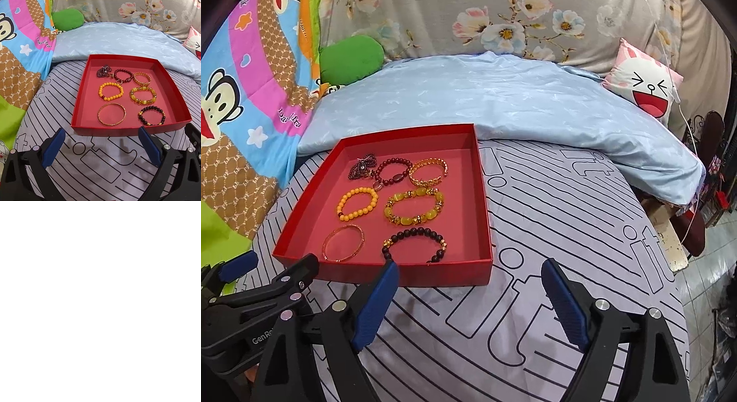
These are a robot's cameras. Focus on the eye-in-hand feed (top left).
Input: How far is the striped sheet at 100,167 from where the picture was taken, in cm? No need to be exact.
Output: Approx. 14 centimetres
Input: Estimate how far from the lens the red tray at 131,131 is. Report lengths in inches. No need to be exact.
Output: Approx. 6 inches
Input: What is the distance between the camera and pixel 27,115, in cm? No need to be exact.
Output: Approx. 20 centimetres
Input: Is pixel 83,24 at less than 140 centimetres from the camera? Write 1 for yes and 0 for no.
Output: 1
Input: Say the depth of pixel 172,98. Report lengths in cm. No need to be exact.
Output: Approx. 20 centimetres
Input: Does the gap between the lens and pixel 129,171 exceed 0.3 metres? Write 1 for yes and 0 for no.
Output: 0
